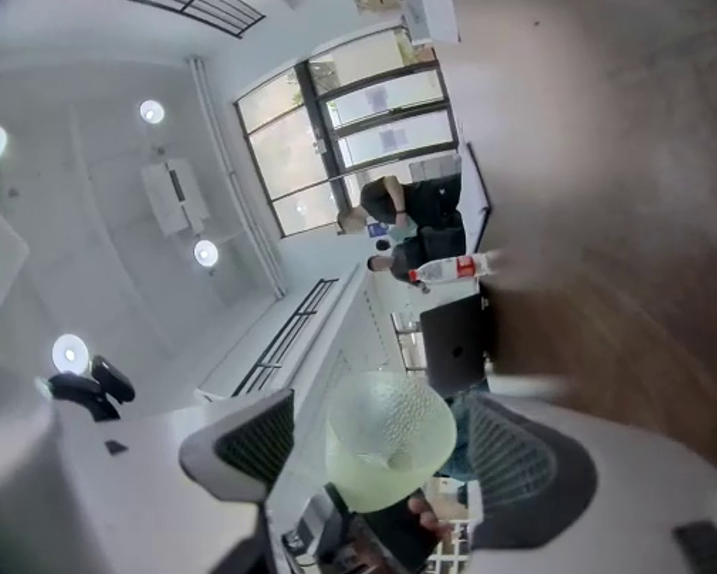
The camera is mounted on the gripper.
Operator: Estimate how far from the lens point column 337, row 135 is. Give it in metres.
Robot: Close to 3.485 metres.
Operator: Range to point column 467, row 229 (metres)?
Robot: I'd estimate 0.643 metres.
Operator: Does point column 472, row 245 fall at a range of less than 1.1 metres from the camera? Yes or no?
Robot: yes
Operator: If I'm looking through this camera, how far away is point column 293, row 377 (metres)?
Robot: It's roughly 2.301 metres from the lens.
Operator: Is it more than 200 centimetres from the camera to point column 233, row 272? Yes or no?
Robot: yes
